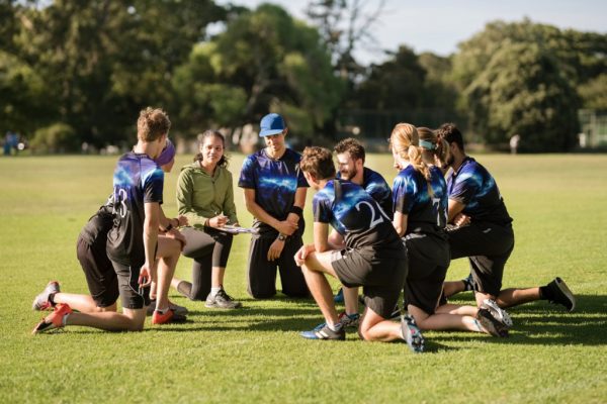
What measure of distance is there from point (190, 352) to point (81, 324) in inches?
47.4

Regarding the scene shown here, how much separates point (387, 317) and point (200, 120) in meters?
64.5

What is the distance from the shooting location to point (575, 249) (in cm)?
1227

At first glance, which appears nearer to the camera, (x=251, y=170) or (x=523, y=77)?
(x=251, y=170)

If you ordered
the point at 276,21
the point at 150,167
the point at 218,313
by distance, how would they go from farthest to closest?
1. the point at 276,21
2. the point at 218,313
3. the point at 150,167

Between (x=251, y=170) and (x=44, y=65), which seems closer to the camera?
(x=251, y=170)

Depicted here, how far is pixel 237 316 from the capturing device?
7922 millimetres

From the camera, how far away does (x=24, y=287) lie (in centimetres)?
945

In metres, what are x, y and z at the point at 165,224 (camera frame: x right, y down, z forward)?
(-1.26, 0.21, 7.45)

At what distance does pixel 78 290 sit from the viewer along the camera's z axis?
9375 mm

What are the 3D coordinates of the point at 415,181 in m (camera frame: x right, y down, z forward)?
(0.93, -0.17, 6.78)

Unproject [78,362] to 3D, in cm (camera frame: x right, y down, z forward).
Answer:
(-167, 119, 607)

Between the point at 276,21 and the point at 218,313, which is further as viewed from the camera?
the point at 276,21

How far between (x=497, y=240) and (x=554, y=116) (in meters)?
65.0

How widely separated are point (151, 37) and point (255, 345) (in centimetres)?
7093

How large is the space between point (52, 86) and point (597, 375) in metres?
67.3

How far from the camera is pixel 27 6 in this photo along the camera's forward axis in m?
72.1

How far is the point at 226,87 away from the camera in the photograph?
6881 cm

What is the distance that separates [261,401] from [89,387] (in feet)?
3.95

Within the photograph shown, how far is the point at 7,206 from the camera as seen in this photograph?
20.7 metres

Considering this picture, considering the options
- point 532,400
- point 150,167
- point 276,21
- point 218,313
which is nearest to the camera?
point 532,400

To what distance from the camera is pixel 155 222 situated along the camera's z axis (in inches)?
269

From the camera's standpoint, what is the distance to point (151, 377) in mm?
5641
